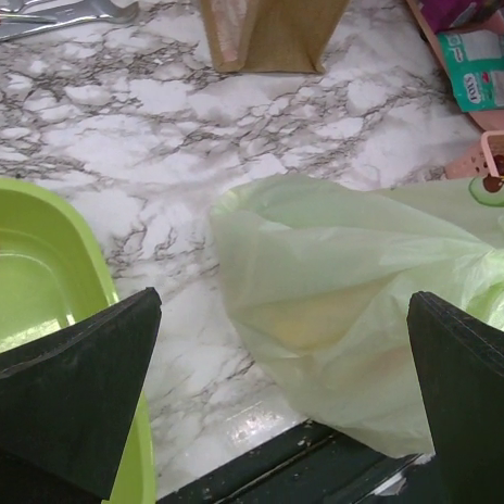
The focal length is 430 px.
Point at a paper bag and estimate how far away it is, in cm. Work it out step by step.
Pixel: (265, 26)
Edge pixels: (205, 27), (335, 27)
Apparent size = 335 - 205 = 130 px
True size: about 14.7 cm
Distance from the camera = focal length * true size / apparent size = 430 * 14.7 / 130 = 48.6 cm
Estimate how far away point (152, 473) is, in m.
0.28
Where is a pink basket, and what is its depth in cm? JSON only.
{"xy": [498, 142], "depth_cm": 55.5}
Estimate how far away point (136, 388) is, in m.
0.13
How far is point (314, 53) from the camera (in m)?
0.51
